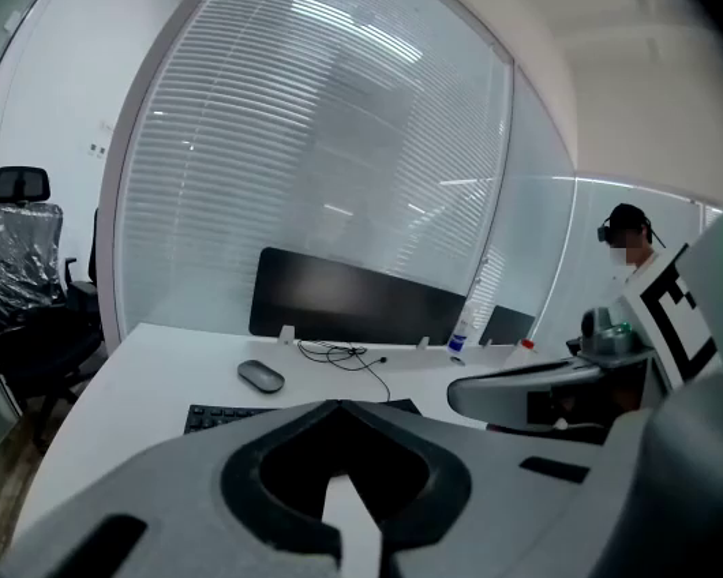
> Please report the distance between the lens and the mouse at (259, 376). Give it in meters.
0.360m.
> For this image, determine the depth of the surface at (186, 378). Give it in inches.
11.3in.
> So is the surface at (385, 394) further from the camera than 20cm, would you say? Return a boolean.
True
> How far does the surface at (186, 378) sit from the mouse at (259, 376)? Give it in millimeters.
147mm.
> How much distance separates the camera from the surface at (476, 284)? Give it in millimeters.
887mm.
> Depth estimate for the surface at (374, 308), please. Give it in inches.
25.0in.
